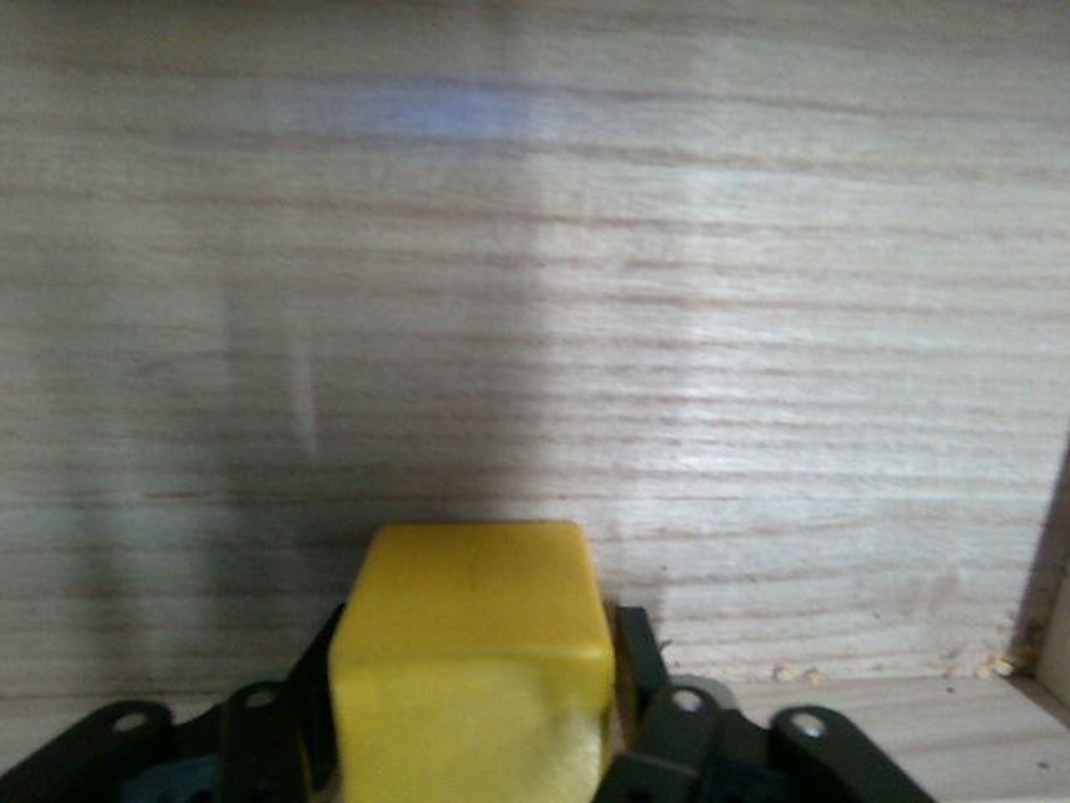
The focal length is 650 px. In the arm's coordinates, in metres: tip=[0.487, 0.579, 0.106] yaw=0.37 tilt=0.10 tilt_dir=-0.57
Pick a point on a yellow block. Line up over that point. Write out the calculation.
Yellow block: at (473, 661)
Spot straight below the gripper: (496, 639)
Error right in the picture ≈ -0.004 m
Error up in the picture ≈ 0.026 m, ignoring height (the point only appears below the landing spot because of the viewpoint)
Picture right, in the arm's axes = (cos(yaw), sin(yaw)) = (cos(0.37), sin(0.37)) = (0.932, 0.362)
Picture up, in the arm's axes = (-sin(yaw), cos(yaw)) = (-0.362, 0.932)
Move = error right * picture right + error up * picture up = -0.004 * (0.932, 0.362) + 0.026 * (-0.362, 0.932) = (-0.013, 0.023) m
Goal = tip + move = (0.487, 0.579) + (-0.013, 0.023) = (0.474, 0.602) m
Distance to move = sqrt((-0.013)^2 + 0.023^2) = 0.026 m
Lined up before the move (within 0.02 m)? 0.026 >= 0.02, so no
